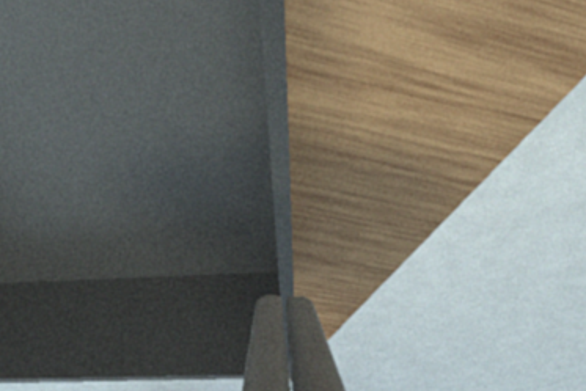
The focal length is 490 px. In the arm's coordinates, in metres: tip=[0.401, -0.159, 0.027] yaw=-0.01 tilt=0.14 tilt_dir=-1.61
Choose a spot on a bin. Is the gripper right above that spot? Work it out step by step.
Bin: pixel (11, 65)
Going straight down, the gripper lands at: (273, 162)
Gap right in the image: about -0.096 m
Gap up in the image: about -0.007 m, ignoring height (the point only appears above the landing spot because of the viewpoint)
Image right, in the arm's axes = (cos(yaw), sin(yaw)) = (cos(-0.01), sin(-0.01)) = (1.000, -0.010)
Image up, in the arm's axes = (-sin(yaw), cos(yaw)) = (0.010, 1.000)
Move = gap right * image right + gap up * image up = -0.096 * (1.000, -0.010) + (-0.007) * (0.010, 1.000) = (-0.096, -0.006) m
Target = tip + move = (0.401, -0.159) + (-0.096, -0.006) = (0.305, -0.165) m
Distance to move = sqrt((-0.096)^2 + (-0.006)^2) = 0.096 m
Lined up (within 0.02 m)? 0.096 >= 0.02, so no
